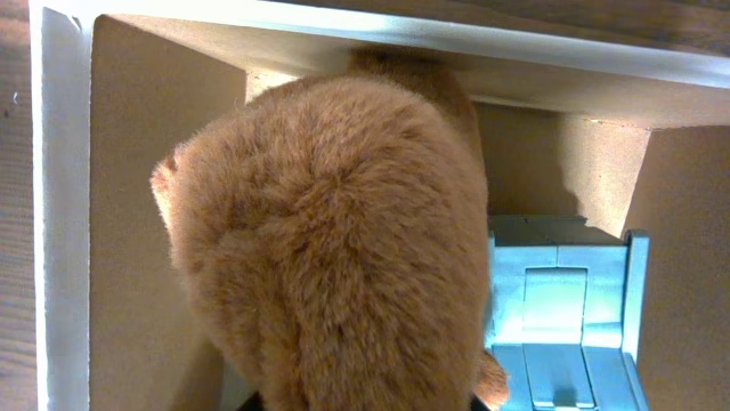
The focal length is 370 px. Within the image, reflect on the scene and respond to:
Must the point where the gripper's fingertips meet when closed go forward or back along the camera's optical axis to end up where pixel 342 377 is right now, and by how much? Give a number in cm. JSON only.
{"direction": "back", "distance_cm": 3.4}

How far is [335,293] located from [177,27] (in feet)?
0.243

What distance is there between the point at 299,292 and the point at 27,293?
23.4cm

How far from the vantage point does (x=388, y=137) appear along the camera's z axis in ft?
0.225

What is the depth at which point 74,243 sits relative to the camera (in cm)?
9.0

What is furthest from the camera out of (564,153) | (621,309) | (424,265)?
(564,153)

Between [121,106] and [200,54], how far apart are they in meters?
0.041

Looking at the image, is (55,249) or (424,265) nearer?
(424,265)

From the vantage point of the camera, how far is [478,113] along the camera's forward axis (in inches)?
6.41

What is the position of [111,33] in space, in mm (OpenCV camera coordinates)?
(-59, -40, 86)

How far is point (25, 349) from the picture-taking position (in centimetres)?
21.8

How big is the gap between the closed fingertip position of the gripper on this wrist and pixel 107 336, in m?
0.074

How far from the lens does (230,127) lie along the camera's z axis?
2.94 inches

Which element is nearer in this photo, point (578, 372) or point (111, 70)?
point (111, 70)

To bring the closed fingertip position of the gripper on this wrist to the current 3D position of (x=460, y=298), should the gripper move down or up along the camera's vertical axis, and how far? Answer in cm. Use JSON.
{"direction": "up", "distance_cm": 1.8}

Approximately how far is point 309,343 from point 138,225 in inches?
3.04

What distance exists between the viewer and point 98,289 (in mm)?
99

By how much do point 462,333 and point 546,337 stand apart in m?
0.068

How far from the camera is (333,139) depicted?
0.069 m

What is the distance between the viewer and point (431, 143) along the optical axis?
7.0 cm

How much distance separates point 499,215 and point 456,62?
0.101 metres

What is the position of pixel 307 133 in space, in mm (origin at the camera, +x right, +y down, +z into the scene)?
(-10, -13, 70)

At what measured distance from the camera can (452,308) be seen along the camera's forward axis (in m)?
0.066

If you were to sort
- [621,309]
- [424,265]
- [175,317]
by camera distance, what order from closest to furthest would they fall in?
[424,265]
[621,309]
[175,317]

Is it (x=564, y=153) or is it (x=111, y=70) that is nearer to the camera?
(x=111, y=70)

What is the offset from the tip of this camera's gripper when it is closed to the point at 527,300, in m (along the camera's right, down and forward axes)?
(0.053, -0.004, 0.022)

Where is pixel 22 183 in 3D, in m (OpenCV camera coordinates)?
(-0.183, -0.011, 0.197)
